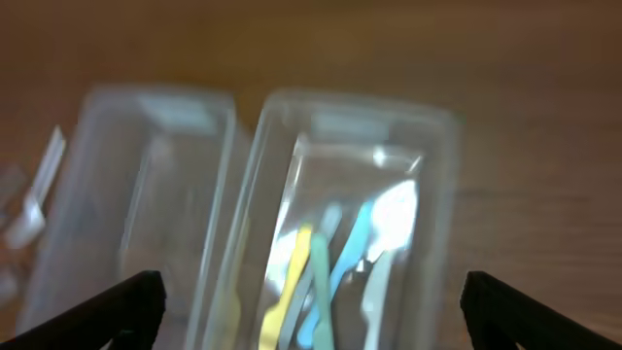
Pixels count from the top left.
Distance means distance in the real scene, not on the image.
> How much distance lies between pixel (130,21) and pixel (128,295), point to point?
~56.6cm.
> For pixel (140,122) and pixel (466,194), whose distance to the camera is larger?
Pixel (140,122).
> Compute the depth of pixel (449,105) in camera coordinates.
~37.9cm.
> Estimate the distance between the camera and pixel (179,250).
~40.4cm.
